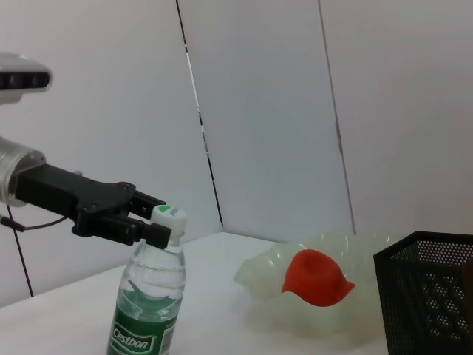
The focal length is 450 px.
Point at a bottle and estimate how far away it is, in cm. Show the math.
Position in the image: (147, 308)
Edges: (122, 276), (183, 289)
Size in pixels = sqrt((183 - 122)^2 + (289 - 276)^2) = 62 px
Actual size ≈ 5.7 cm
Depth = focal length * actual size / size in pixels = 450 * 5.7 / 62 = 41.4 cm
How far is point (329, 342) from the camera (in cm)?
45.7
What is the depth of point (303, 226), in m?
0.767
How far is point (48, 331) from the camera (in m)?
0.622
